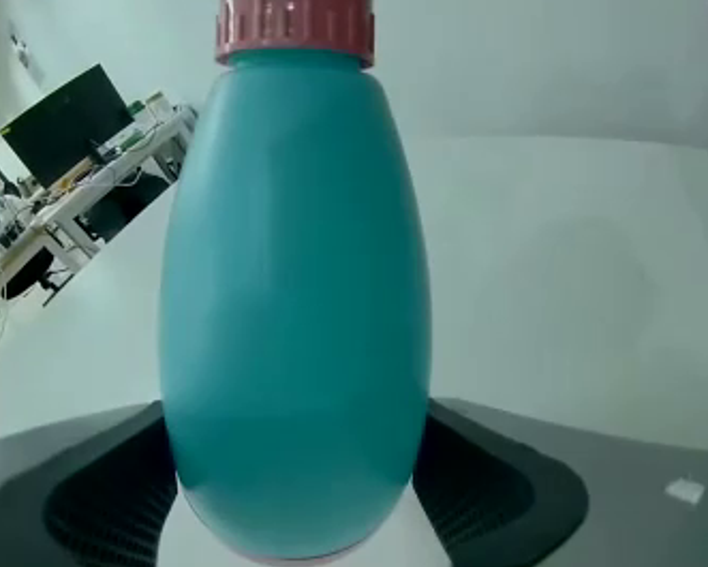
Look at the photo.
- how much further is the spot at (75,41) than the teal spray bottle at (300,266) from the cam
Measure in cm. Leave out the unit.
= 126.7
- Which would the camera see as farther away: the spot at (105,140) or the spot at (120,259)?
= spot at (105,140)
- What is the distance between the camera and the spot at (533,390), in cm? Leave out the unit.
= 17.2
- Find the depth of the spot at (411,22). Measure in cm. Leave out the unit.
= 78.6
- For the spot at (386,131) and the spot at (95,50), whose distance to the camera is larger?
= spot at (95,50)
